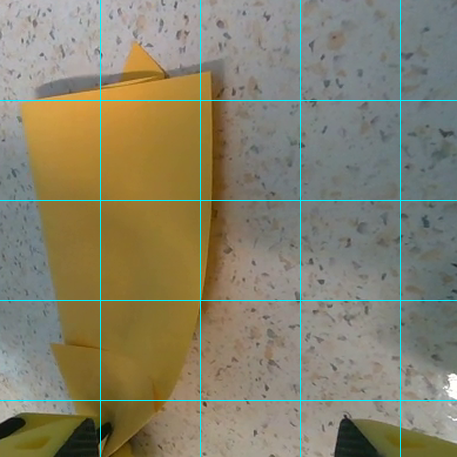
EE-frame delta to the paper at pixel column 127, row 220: Left by 3.1 centimeters, up by 1.7 centimeters and forward by 8.5 centimeters.
